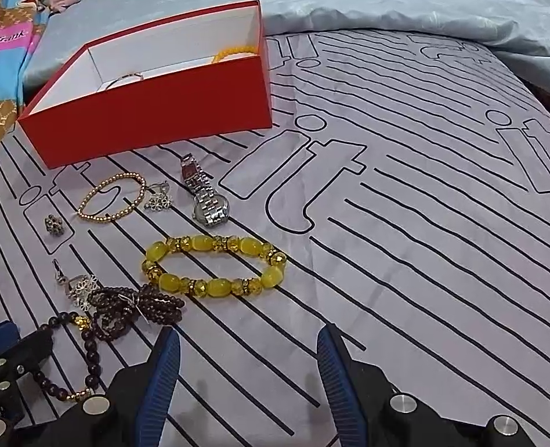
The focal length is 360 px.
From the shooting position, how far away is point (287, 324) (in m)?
0.184

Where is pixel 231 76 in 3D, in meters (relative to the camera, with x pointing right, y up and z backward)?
(-0.030, 0.110, -0.251)

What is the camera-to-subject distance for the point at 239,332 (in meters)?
0.185

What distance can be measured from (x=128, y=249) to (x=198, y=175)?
73 mm

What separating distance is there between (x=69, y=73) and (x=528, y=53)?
60.4 centimetres

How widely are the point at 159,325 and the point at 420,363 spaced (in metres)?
0.144

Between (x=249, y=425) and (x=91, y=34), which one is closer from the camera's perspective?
(x=249, y=425)

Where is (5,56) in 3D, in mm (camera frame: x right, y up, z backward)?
(-466, 309, -454)

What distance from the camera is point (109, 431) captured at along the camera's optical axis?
0.062 m

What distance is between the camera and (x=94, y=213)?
25.6cm

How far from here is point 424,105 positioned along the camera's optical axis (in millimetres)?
291

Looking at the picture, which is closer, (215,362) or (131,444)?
(131,444)

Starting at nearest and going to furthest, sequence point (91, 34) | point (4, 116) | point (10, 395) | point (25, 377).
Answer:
1. point (10, 395)
2. point (25, 377)
3. point (4, 116)
4. point (91, 34)

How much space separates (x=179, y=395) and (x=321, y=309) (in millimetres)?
87

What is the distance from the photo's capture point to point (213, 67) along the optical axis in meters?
0.243

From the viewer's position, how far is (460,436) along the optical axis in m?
0.067

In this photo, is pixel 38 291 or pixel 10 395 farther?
pixel 38 291

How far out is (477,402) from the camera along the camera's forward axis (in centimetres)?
14.2

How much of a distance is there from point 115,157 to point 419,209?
0.253 metres

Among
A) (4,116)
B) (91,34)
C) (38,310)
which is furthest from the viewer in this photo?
(91,34)

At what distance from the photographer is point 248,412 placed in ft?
0.511

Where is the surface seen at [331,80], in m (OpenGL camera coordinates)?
(0.057, 0.139, -0.330)

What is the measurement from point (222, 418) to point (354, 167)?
183 millimetres
